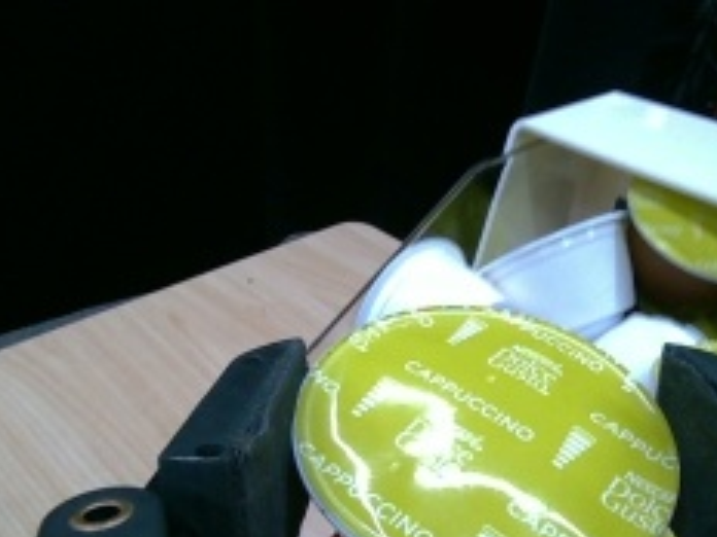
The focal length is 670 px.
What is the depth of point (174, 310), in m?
0.535
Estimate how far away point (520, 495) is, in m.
0.080
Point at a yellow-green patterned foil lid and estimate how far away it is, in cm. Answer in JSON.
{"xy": [486, 452], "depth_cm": 8.4}
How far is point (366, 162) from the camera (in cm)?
156.8
